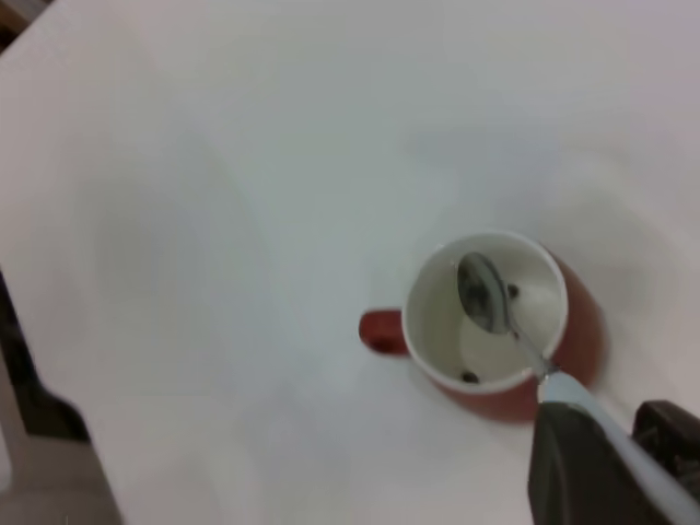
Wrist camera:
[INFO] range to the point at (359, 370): 16.5 in
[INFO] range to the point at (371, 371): 16.3 in
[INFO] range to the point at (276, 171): 19.5 in
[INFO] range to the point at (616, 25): 16.0 in
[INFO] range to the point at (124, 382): 19.8 in
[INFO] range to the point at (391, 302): 16.6 in
